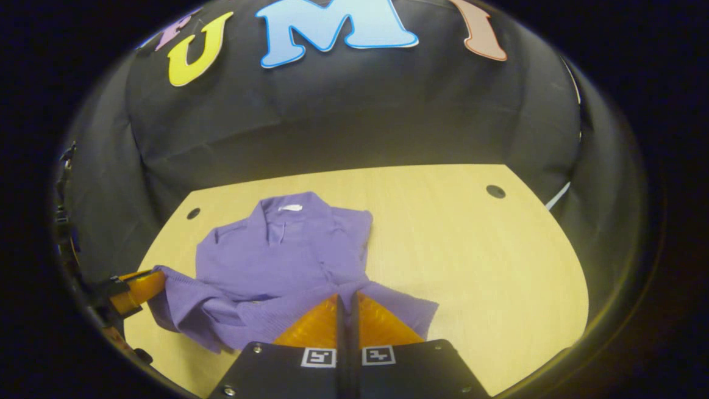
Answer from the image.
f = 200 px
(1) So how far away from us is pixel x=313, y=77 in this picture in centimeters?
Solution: About 37.1 cm
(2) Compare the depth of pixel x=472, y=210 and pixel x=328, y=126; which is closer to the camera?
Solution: Pixel x=472, y=210
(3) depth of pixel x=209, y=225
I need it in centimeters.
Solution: About 40.5 cm
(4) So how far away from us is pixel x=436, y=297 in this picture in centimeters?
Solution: About 23.0 cm
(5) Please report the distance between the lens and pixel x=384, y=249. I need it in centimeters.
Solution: About 31.4 cm
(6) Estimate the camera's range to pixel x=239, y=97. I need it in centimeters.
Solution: About 39.6 cm
